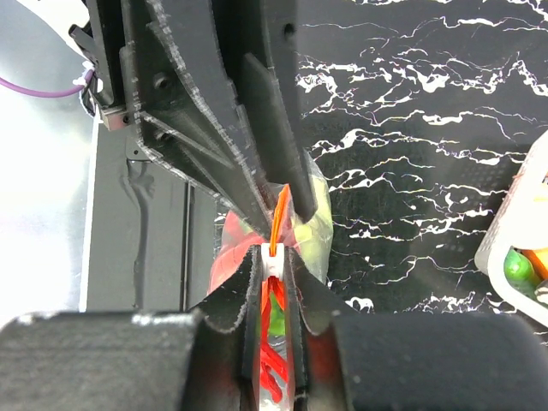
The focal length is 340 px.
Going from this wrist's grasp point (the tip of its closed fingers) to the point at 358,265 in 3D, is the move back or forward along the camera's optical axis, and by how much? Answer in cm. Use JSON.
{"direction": "forward", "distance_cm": 27.9}

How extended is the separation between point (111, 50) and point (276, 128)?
0.074 meters

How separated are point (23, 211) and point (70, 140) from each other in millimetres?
112

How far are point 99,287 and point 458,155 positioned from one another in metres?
0.498

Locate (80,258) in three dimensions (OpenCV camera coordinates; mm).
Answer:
(-256, 64, 432)

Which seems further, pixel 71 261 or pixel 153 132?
pixel 71 261

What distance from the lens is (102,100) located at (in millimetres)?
154

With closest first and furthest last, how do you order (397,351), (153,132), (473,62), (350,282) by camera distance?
(397,351)
(153,132)
(350,282)
(473,62)

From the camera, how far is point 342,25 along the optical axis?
0.462 meters

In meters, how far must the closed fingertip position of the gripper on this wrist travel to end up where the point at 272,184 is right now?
0.034

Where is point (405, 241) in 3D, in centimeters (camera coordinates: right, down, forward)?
(16.5, 4.2, 43.1)

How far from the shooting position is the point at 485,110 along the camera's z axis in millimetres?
449

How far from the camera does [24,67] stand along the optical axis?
0.457m

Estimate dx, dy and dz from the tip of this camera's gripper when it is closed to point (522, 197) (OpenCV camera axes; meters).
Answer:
(0.249, -0.031, 0.184)

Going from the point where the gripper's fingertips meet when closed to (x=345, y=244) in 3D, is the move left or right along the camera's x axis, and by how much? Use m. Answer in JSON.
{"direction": "right", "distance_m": 0.089}

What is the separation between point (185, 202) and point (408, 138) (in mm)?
307

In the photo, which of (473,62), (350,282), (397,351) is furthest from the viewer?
(473,62)

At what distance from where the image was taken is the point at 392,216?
1.426ft

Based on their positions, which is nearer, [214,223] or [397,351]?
[397,351]

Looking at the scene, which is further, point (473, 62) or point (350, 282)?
point (473, 62)

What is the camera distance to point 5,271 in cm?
43.2

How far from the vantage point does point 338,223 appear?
43.4 cm

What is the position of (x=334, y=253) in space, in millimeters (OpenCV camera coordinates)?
(73, 56, 430)

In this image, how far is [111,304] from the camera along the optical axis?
42.2 cm

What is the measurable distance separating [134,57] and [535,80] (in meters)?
0.536

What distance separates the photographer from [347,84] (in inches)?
17.85

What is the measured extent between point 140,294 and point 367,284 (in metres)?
0.288
